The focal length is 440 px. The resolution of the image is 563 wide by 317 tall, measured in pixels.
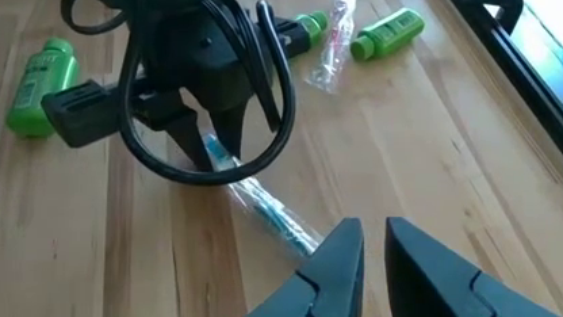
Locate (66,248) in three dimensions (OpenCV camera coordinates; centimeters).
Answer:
(-14.4, 6.1, 31.8)

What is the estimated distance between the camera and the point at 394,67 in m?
0.462

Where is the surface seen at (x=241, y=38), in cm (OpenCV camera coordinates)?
(-2.2, -6.9, 25.7)

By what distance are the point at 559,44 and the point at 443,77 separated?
201.5 centimetres

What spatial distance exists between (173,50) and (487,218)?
27.3 centimetres

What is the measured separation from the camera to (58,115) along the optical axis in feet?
0.896

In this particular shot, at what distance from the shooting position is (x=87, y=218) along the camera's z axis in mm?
333

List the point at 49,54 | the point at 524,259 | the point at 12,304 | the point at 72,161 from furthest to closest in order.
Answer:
the point at 49,54
the point at 72,161
the point at 524,259
the point at 12,304

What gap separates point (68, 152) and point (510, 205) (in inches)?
14.47

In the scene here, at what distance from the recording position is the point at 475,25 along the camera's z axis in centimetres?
51.4

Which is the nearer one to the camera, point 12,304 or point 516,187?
point 12,304

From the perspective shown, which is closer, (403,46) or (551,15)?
(403,46)

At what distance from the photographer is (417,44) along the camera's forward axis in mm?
489

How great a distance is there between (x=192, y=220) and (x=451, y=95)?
0.285 meters

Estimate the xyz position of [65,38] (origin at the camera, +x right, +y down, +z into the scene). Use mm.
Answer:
(-208, -117, 454)

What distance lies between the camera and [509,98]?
0.442m

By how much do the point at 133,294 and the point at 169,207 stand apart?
0.068 m

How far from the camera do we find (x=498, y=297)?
6.2 cm

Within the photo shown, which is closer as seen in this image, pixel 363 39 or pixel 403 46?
pixel 363 39

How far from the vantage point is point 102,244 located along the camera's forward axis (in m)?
0.320

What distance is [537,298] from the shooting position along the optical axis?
0.305 m

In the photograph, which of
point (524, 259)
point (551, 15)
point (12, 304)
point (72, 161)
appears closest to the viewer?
point (12, 304)

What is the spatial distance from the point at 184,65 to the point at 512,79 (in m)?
0.363
